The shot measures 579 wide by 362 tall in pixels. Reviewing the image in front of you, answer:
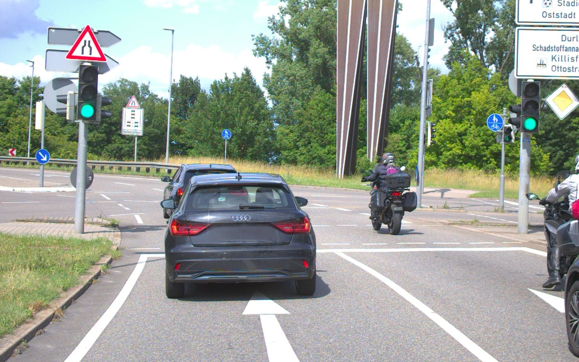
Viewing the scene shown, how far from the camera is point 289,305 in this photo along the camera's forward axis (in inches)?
444

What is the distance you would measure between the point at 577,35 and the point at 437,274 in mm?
10151

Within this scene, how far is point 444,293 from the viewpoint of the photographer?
1223 centimetres

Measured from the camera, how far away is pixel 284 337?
927 centimetres

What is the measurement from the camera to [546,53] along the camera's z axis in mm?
22524

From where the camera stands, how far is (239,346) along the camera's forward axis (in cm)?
882

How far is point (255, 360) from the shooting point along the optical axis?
8.16m

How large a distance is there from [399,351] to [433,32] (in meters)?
26.6

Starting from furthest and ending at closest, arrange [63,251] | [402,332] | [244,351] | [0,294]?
[63,251] → [0,294] → [402,332] → [244,351]

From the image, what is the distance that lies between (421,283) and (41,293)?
480 centimetres

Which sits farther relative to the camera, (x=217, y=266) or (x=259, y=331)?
(x=217, y=266)

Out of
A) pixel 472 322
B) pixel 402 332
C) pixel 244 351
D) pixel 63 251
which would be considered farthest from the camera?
pixel 63 251

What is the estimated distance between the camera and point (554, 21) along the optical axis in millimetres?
22510

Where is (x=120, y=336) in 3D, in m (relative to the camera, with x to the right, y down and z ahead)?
(-1.53, 1.40, 9.41)

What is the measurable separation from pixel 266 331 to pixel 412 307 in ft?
6.86

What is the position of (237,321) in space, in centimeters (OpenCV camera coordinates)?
(-51, 137, 1024)

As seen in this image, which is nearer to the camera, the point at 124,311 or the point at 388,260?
the point at 124,311

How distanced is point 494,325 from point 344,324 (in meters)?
1.44

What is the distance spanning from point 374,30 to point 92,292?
5298 centimetres

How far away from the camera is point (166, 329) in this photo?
9679 mm

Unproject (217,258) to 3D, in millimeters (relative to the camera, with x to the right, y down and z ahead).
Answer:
(-763, 823, 11074)

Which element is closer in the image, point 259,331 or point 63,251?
point 259,331

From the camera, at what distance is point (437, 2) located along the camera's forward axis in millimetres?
34113
